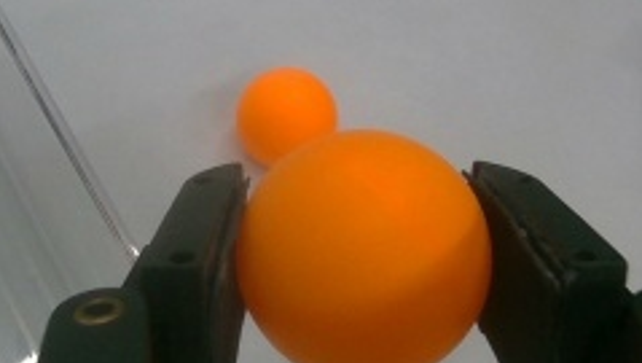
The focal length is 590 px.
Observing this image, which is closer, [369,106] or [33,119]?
[33,119]

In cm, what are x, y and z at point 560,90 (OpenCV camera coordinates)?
(13.6, -5.2, 33.5)

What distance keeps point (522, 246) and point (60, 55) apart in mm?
217

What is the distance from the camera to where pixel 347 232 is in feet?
0.24

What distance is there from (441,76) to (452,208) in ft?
0.80

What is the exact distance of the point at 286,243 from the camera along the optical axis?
0.08m

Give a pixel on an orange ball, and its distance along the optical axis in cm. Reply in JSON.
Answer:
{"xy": [363, 254], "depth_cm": 7.1}

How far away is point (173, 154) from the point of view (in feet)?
0.76

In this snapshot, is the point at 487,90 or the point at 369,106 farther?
the point at 487,90

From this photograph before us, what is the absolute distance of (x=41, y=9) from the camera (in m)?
0.24

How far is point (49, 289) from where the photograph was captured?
18.8cm

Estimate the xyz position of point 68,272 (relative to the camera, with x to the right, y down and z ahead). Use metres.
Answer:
(-0.085, 0.031, 0.193)

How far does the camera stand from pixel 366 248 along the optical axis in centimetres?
7.1

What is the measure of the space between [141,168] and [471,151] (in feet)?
0.52

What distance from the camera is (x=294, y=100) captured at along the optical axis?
217mm

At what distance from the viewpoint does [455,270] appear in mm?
74

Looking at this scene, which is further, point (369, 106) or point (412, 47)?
point (412, 47)

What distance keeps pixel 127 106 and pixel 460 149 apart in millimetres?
156
